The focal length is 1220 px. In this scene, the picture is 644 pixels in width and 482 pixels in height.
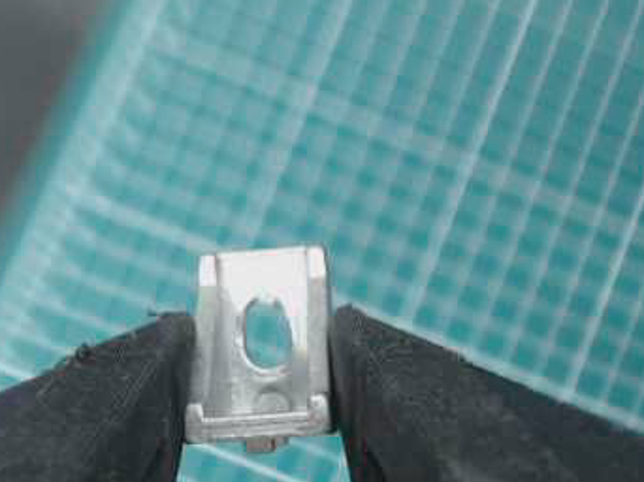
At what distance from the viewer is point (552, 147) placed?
339 millimetres

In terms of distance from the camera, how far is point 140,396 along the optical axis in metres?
0.12

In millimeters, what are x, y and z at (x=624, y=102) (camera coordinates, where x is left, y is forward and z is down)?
(-82, 344, -38)

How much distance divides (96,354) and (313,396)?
0.094 feet

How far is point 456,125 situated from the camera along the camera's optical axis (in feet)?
1.10

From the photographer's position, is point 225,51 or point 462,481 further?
point 225,51

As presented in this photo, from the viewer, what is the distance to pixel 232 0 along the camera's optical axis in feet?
1.07

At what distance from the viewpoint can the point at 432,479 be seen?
0.10m

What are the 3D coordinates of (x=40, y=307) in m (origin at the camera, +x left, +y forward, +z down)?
(0.071, 0.303, 0.017)

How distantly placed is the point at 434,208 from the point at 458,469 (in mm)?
238

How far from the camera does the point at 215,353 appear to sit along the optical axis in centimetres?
14.9

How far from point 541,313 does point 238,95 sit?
0.331 feet

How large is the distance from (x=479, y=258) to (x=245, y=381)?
0.19 meters

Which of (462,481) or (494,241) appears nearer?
(462,481)

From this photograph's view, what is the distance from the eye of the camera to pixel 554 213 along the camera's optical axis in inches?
13.32

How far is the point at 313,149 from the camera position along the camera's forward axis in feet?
1.08

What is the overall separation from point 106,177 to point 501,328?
11.3 cm

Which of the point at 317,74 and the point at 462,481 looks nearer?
the point at 462,481

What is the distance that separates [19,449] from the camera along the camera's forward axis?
9.7 centimetres

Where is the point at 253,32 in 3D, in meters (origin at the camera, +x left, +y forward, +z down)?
(0.018, 0.327, -0.055)

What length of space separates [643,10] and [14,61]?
17.2 centimetres
